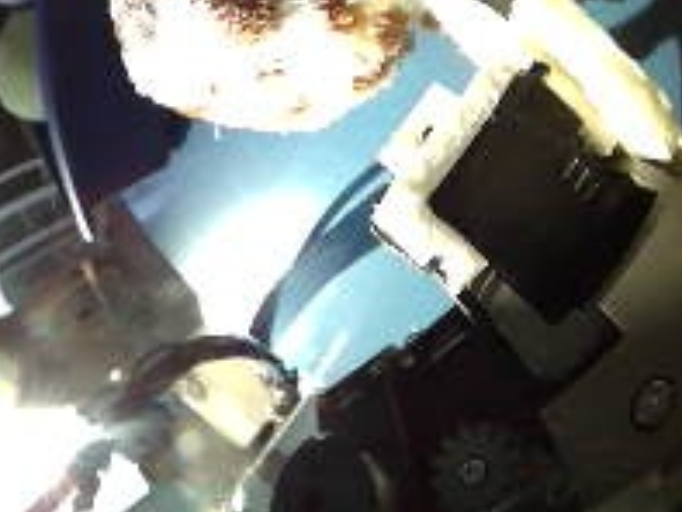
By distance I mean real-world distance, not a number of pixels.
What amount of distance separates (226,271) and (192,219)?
0.211 ft

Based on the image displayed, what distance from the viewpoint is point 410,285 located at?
158 mm

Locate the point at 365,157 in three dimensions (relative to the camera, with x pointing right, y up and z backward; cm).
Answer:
(1.3, 4.8, -12.4)

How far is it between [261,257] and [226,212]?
47 mm

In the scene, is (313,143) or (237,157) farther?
(237,157)

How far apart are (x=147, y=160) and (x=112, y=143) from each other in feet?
0.142

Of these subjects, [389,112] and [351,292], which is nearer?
[389,112]

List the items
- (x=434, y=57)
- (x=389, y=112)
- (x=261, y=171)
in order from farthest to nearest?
1. (x=261, y=171)
2. (x=389, y=112)
3. (x=434, y=57)

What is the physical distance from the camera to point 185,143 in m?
0.177

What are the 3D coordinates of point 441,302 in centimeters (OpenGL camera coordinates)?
(5.9, -2.8, -15.5)

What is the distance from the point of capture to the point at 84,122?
0.091 m

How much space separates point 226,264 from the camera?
24.9 centimetres

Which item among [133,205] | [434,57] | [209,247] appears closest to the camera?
[434,57]

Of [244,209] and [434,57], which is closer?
[434,57]

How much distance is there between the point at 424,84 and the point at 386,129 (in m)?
0.026

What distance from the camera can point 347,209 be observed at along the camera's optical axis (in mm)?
144

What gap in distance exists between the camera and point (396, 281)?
0.528 ft

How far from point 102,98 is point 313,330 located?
238mm

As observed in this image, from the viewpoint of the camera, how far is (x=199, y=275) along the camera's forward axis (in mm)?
301

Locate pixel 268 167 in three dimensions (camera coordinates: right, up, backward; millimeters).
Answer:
(-45, 55, -154)

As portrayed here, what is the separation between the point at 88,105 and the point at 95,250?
5.072 m

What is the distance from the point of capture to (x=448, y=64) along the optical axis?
0.274 ft

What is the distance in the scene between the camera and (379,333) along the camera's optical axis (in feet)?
0.648
